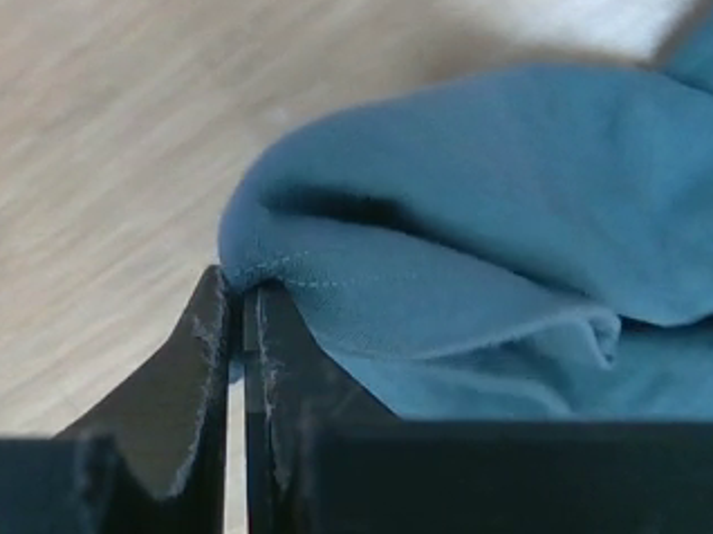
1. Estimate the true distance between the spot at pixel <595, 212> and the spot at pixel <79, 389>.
About 229 mm apart.
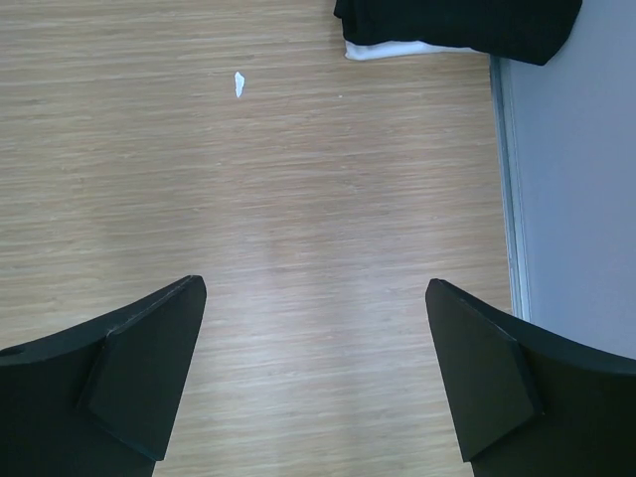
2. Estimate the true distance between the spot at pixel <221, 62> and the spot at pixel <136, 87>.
About 99 mm apart.
